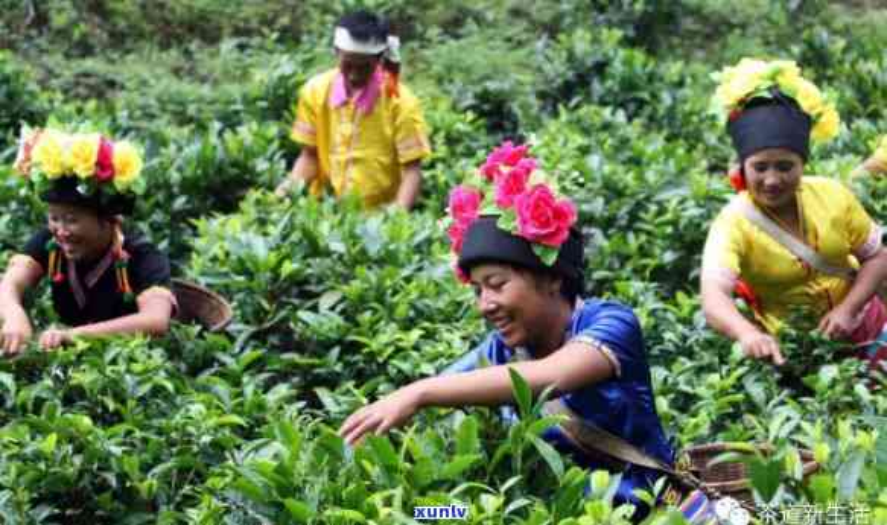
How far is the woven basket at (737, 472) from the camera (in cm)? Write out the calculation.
Endpoints: (684, 454), (820, 467)
True size ≈ 37.8 cm
Size in the image = √((820 − 684)² + (467 − 454)²) = 137 px
Focal length ≈ 1450 px
Distance = focal length × true size / size in the image = 1450 × 37.8 / 137 = 400.1 cm
